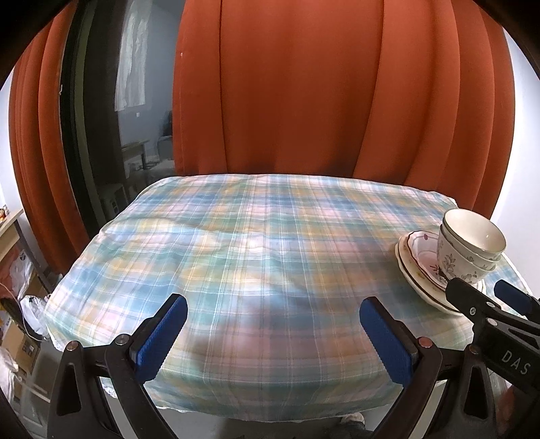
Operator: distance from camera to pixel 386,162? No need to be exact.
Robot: Pixel 386,162 is at a depth of 604mm.
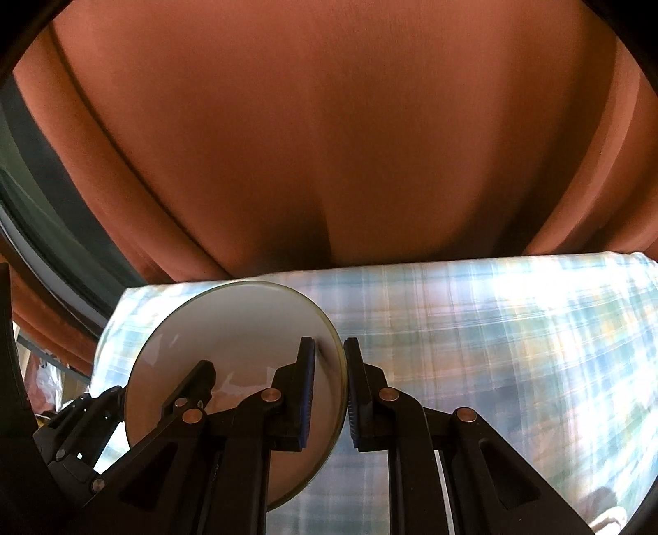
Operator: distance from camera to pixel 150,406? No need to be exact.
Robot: Pixel 150,406 is at a depth of 101mm.
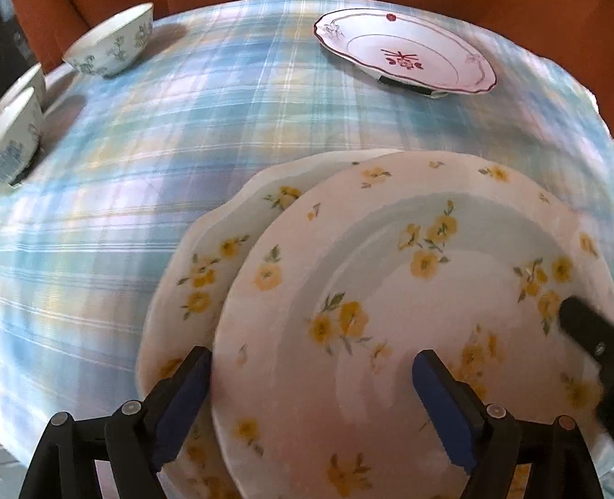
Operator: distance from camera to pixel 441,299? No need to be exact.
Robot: Pixel 441,299 is at a depth of 113mm.
